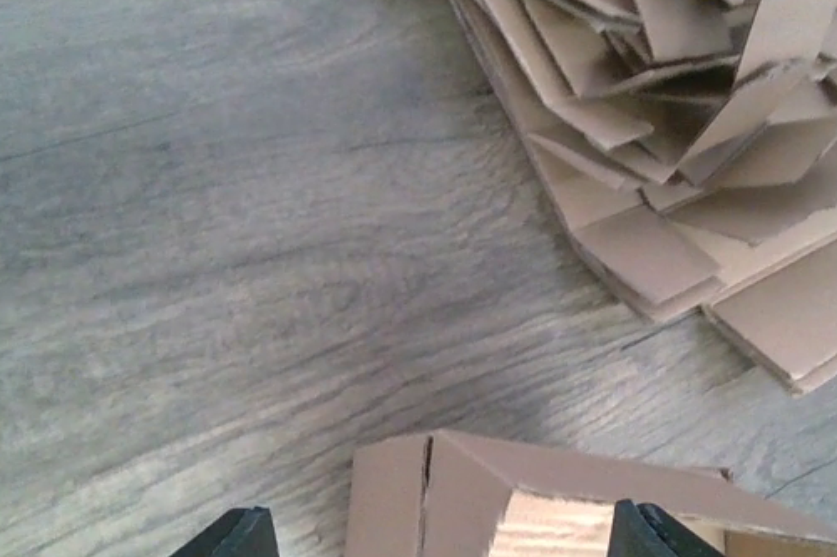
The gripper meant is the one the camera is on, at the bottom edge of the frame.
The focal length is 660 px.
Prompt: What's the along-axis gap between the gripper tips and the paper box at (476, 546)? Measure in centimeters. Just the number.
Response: 4.3

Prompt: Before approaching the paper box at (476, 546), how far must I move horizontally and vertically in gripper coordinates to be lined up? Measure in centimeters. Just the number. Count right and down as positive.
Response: [0.8, 4.3]

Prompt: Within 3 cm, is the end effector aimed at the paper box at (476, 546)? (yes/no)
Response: no

